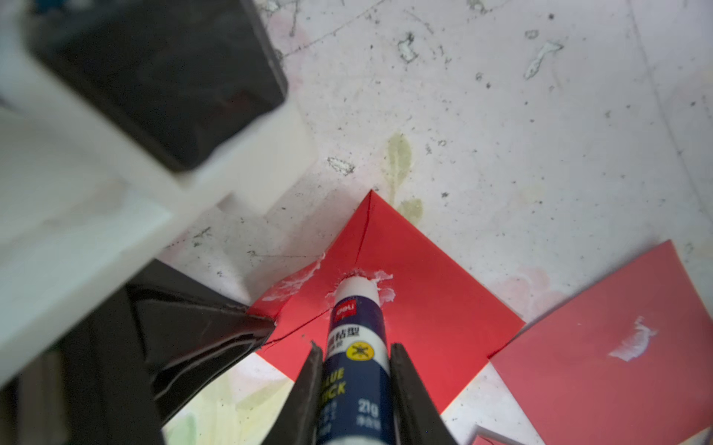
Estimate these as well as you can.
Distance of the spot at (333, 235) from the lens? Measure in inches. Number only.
5.5
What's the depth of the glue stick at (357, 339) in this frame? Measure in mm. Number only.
90
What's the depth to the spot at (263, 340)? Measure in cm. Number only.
13.7
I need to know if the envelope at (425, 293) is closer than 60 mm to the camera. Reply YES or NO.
NO.
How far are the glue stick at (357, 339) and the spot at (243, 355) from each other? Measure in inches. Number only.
2.9
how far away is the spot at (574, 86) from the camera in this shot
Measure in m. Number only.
0.126
